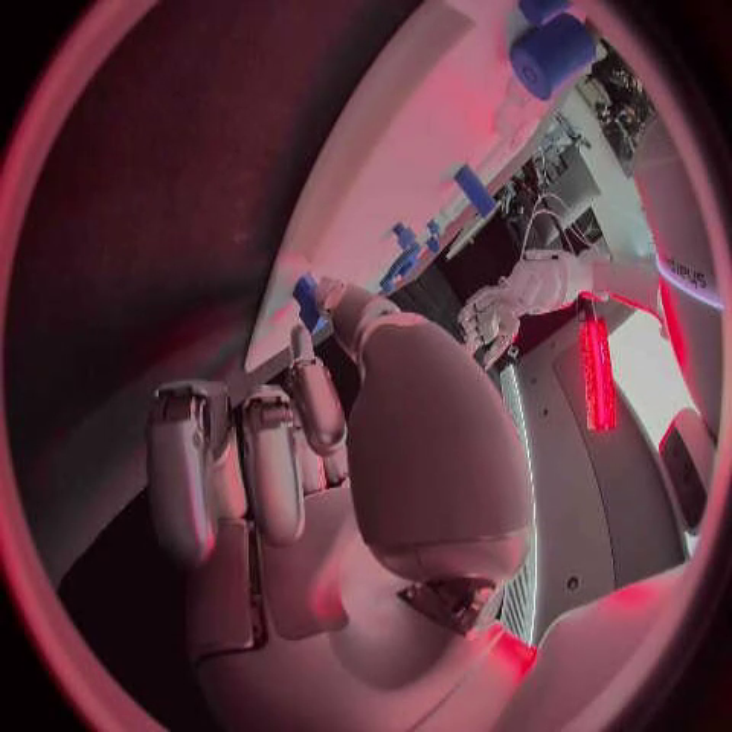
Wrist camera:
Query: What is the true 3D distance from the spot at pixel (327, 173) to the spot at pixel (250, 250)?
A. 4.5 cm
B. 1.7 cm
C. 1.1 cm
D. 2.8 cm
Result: A.
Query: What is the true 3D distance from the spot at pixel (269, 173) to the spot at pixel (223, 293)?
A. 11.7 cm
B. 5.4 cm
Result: B.
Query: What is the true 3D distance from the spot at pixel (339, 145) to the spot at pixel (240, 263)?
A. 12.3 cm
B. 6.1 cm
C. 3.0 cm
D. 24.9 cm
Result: B.
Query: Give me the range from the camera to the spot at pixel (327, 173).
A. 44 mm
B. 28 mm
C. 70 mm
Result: C.
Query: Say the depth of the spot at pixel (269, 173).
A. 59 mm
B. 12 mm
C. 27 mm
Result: A.
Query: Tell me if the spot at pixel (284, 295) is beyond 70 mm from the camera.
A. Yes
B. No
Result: A.
